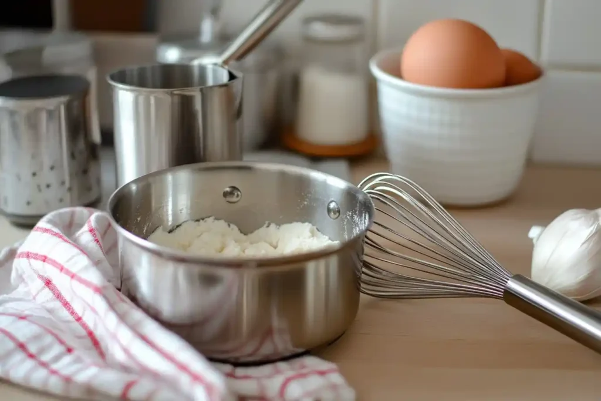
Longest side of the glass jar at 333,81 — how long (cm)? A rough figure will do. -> 9 centimetres or so.
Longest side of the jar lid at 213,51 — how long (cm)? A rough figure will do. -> 9 centimetres or so.
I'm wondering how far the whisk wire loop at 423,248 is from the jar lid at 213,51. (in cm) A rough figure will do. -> It's about 21 centimetres.
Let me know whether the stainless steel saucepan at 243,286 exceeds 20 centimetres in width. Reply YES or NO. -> NO
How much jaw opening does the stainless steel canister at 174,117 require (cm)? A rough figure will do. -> Approximately 8 centimetres.
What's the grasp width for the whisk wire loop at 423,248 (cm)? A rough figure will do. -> The whisk wire loop at 423,248: about 6 centimetres.
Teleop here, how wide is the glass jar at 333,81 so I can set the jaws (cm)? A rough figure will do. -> My estimate is 5 centimetres.
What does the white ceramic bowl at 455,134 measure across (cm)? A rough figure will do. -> Somewhere near 10 centimetres.
